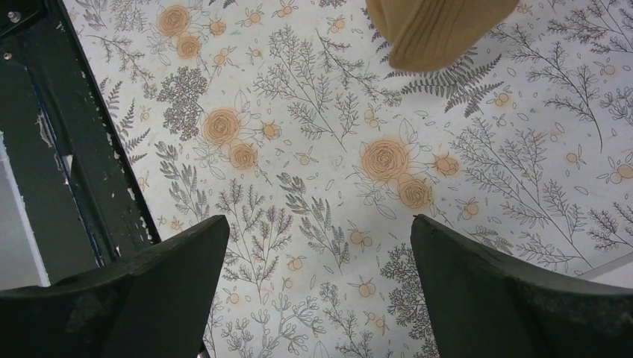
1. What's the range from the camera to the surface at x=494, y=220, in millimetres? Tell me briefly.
Relative to the camera, the surface at x=494, y=220 sits at a depth of 284 mm.
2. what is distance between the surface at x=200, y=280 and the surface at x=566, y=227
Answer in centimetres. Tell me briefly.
The distance separating the surface at x=200, y=280 and the surface at x=566, y=227 is roughly 30.0 cm.
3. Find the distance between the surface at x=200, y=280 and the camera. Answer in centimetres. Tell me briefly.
From the viewpoint of this photo, the surface at x=200, y=280 is 11.8 cm away.
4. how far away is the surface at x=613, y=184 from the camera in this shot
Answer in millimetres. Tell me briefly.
The depth of the surface at x=613, y=184 is 275 mm.
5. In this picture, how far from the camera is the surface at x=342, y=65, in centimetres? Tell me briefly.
In camera coordinates, the surface at x=342, y=65 has a depth of 33.0 cm.
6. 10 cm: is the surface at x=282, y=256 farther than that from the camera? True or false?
true
